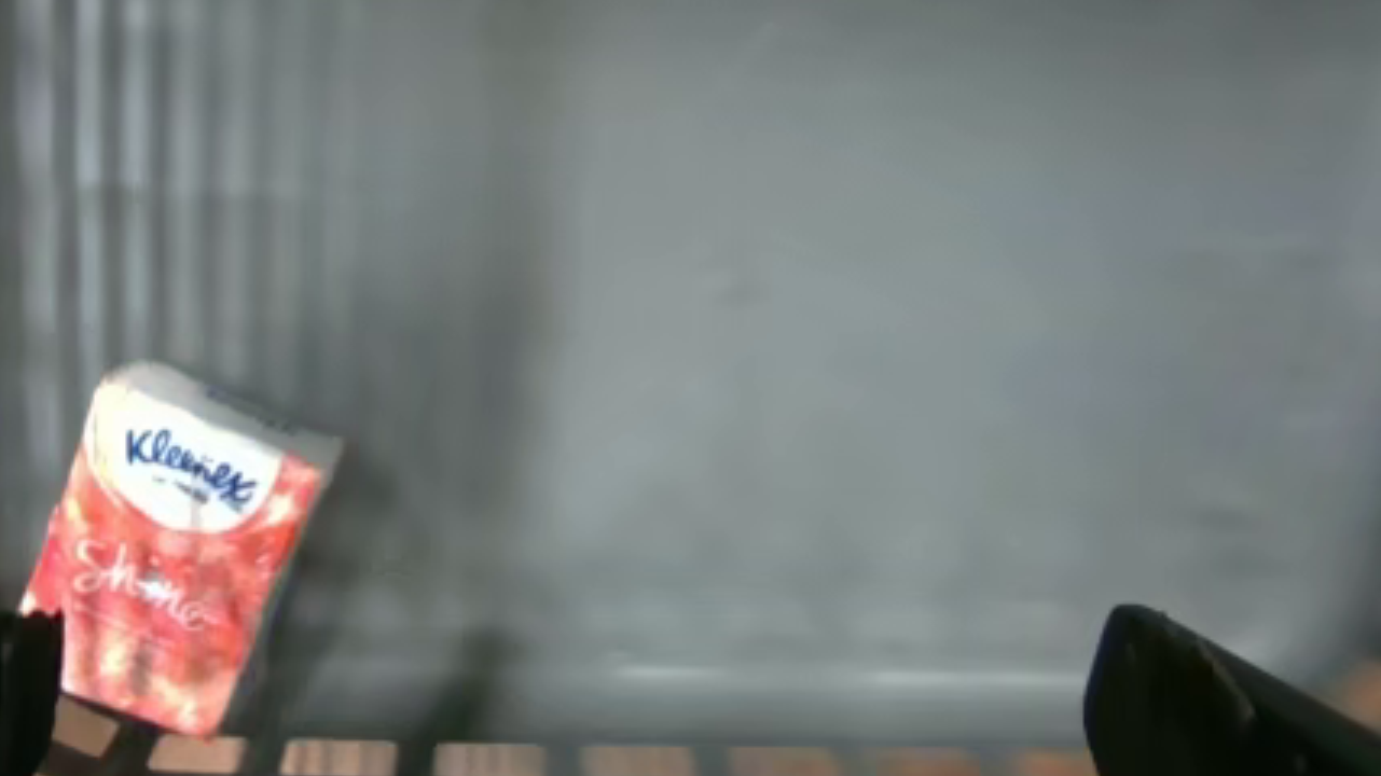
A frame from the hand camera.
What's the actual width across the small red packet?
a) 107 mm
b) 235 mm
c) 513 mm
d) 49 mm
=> d)
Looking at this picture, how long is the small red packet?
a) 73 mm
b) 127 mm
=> a)
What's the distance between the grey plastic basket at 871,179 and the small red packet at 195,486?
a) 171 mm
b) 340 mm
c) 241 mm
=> a)
